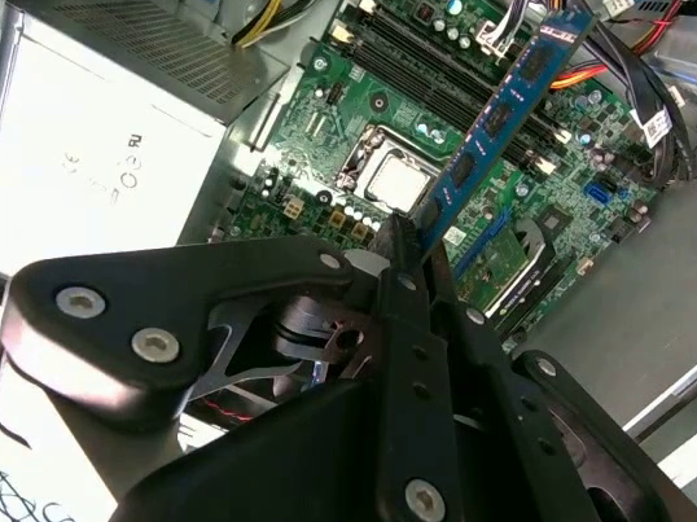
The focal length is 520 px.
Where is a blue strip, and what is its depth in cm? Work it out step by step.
Location: (562, 30)
Opposite edges: (419, 239), (575, 11)
Apparent size = sqrt((575 - 419)**2 + (239 - 11)**2) = 276 px
True size ~ 7.5 cm
Depth = focal length * true size / apparent size = 520 * 7.5 / 276 = 14.1 cm
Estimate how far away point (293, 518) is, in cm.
6.3
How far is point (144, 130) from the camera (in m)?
0.196
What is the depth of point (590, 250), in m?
0.372
